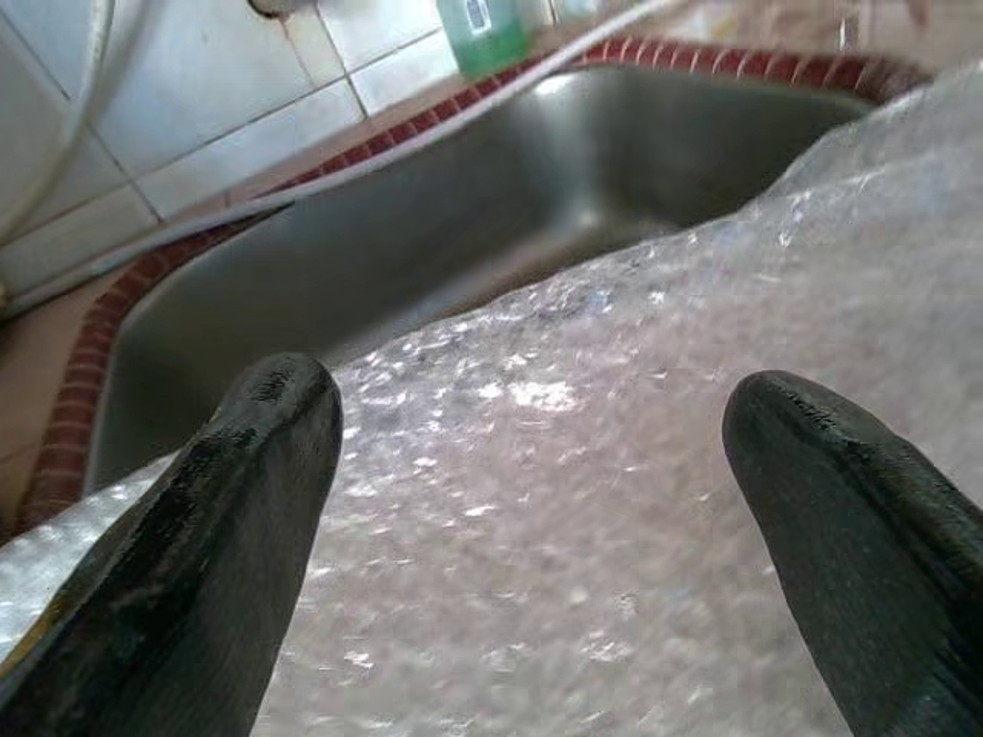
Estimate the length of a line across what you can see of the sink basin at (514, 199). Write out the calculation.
Real size ≈ 40.9 cm
Opposite edges: (107, 378), (774, 86)
Size in the image = √((774 - 107)² + (378 - 86)²) = 728 px
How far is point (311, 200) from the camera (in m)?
0.452
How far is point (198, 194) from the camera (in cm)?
50.7
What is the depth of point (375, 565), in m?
0.127
